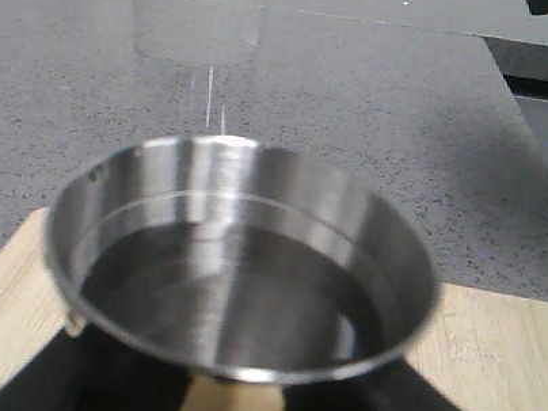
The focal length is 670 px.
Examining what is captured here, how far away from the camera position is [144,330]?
107 mm

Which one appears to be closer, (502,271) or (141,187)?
(141,187)

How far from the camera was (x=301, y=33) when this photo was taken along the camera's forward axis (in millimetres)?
667

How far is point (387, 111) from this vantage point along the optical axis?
0.531 metres

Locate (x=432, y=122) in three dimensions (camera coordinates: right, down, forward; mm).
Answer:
(121, -64, 524)

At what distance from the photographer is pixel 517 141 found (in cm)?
51.7

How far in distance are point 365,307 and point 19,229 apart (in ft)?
0.837

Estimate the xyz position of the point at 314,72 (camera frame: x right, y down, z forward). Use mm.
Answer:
(35, -116, 579)

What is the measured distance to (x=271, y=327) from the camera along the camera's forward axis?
10.9cm

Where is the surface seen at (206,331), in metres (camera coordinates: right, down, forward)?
(-0.011, 0.020, 0.111)

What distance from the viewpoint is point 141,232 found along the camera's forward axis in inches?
4.25

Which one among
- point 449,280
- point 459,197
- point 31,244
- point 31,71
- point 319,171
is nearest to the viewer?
point 319,171

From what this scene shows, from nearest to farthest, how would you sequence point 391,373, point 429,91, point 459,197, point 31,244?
1. point 391,373
2. point 31,244
3. point 459,197
4. point 429,91

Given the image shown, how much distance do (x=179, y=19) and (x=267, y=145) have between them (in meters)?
0.579

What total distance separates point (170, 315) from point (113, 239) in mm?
16

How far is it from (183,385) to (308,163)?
50 millimetres

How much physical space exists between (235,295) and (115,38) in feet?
1.694

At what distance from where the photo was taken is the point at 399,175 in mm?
446

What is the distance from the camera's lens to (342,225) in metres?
0.111

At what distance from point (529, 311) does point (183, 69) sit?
33.3 cm

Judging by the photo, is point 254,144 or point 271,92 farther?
point 271,92

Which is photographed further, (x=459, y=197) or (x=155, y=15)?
(x=155, y=15)

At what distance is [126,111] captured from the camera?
1.534 ft
